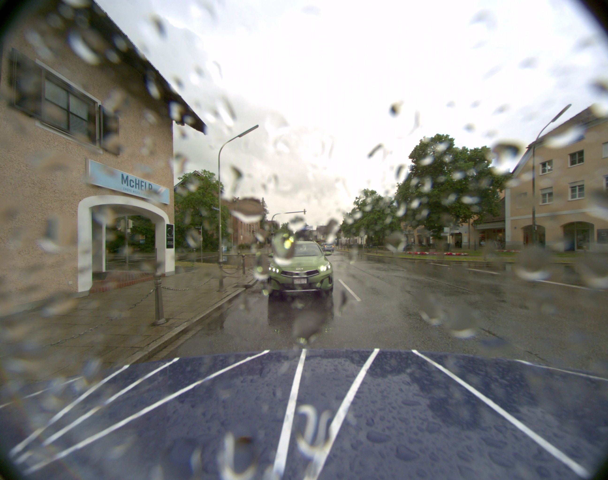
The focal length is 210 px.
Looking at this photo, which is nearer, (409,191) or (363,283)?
(363,283)

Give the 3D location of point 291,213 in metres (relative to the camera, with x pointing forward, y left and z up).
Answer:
(34.00, 2.18, 4.64)

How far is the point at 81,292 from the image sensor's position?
5.31m

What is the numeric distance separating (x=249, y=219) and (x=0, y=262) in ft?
165

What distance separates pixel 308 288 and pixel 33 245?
5.87m

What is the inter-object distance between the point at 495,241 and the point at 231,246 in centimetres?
3811

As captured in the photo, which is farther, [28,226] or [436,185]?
[436,185]

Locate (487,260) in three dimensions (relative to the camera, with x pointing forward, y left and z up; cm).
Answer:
(1571, -1343, -135)

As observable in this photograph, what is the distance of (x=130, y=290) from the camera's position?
6657mm

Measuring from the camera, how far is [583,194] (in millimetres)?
18884

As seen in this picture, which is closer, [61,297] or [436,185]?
[61,297]

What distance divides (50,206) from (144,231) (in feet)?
93.4

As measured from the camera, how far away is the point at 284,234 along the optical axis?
53.2 m

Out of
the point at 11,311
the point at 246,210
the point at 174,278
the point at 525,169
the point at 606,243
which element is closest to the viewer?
the point at 11,311

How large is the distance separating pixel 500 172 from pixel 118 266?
3381 cm

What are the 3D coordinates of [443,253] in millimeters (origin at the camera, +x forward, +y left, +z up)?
(21132, -13676, -1138)

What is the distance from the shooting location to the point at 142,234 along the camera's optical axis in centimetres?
2905

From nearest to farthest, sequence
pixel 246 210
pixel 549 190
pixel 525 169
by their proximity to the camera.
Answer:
pixel 549 190 < pixel 525 169 < pixel 246 210

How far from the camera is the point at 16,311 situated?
416 centimetres

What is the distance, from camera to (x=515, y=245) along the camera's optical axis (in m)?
24.8

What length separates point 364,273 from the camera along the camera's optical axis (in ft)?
34.1

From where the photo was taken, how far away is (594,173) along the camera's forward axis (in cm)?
1825

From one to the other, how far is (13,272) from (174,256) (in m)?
4.66
